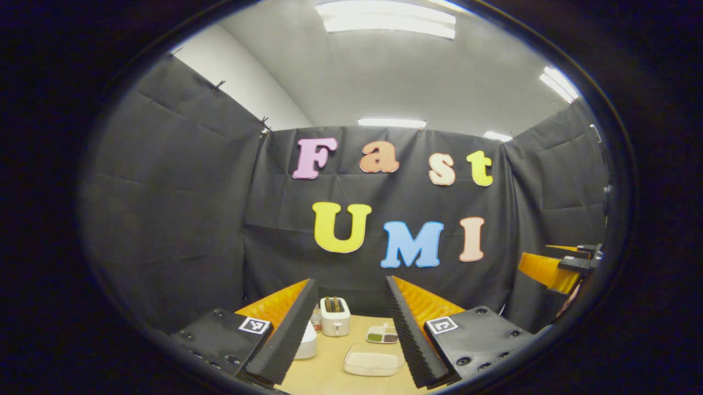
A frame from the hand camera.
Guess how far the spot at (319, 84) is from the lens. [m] 2.262 m.
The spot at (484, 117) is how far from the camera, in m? 2.153 m.
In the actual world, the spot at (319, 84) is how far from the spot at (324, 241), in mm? 2790 mm.
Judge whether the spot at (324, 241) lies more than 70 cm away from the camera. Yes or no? Yes.
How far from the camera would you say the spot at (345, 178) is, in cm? 113.7 cm.
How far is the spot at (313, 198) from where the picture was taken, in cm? 113.4 cm.
